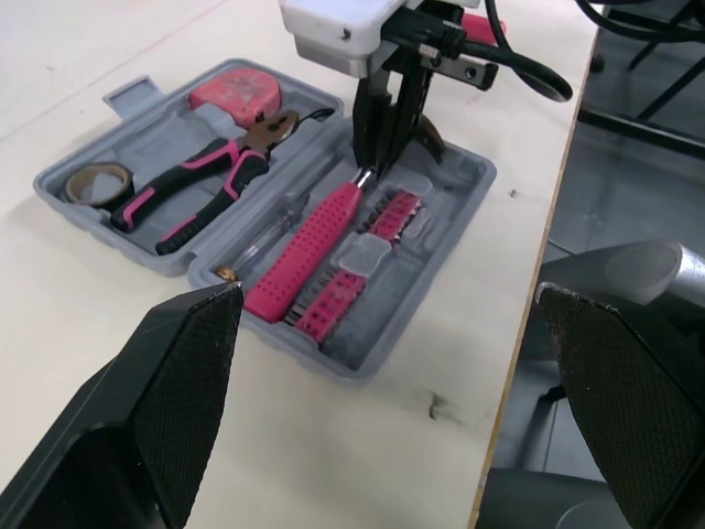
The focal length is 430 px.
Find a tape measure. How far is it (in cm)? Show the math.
Position in the image: (238, 86)
Opposite edges: (206, 81), (280, 109)
Apparent span = √((280 - 206)² + (109 - 81)²) = 79 px
Real span ≈ 6.3 cm
Distance = focal length × real span / apparent span = 430 × 6.3 / 79 = 34.3 cm
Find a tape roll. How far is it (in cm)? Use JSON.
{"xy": [98, 180], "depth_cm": 28.5}
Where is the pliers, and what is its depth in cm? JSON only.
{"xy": [229, 192], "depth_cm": 28.0}
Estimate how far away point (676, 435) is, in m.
0.061
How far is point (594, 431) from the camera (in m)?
0.081
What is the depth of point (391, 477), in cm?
20.0
